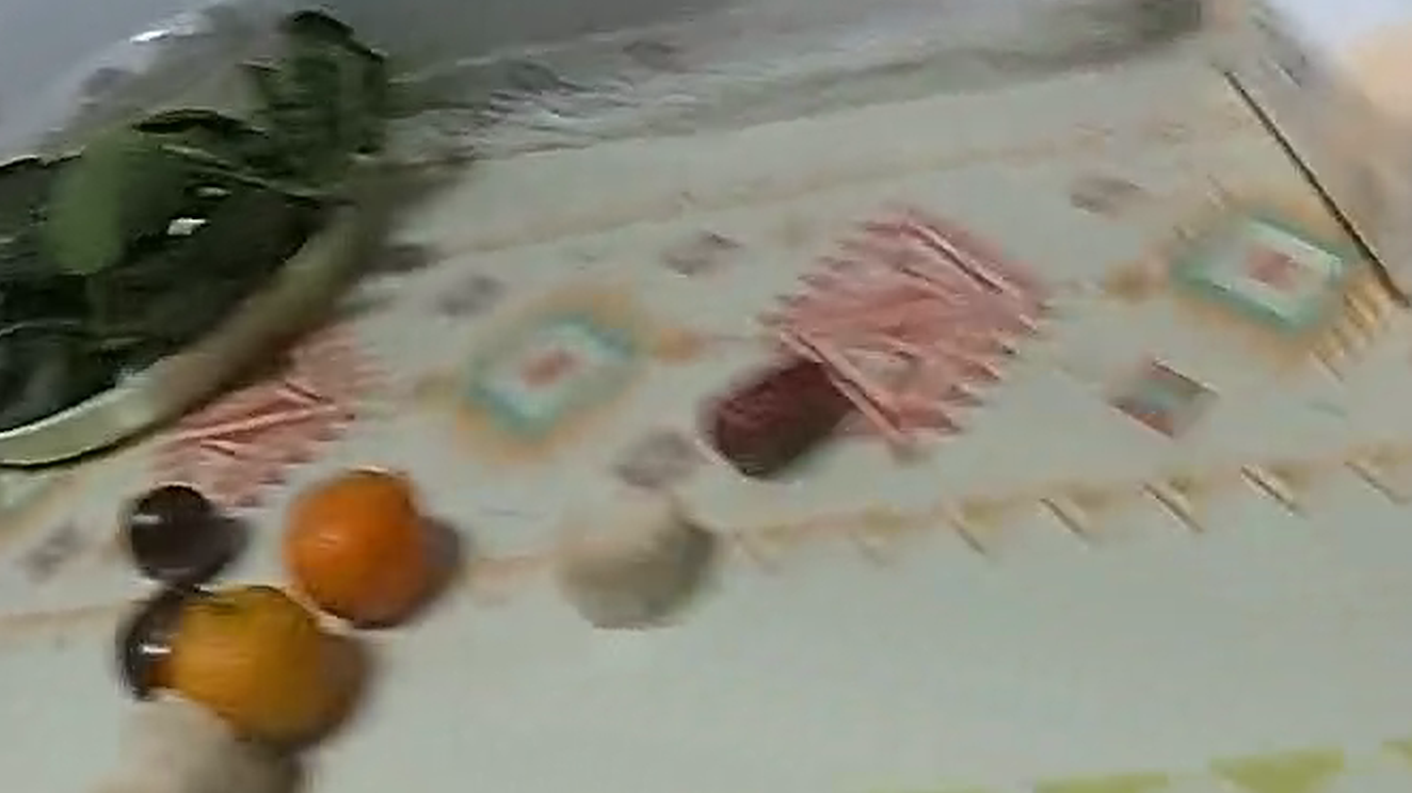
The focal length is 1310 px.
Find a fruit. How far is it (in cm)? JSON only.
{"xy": [367, 553], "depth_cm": 26.6}
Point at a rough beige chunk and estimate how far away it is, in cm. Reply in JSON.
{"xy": [628, 561], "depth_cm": 25.0}
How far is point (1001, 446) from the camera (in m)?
0.269
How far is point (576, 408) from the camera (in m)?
0.320
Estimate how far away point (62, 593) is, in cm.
32.6
